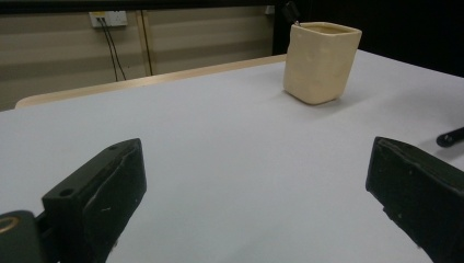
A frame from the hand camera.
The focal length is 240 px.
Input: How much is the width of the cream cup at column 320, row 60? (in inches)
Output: That'd be about 3.9 inches.
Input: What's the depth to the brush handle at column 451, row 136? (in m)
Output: Somewhere near 0.277 meters.
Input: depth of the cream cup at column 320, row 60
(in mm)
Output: Estimated at 333 millimeters.
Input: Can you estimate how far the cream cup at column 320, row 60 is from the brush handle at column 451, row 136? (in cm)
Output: Somewhere around 17.9 centimeters.
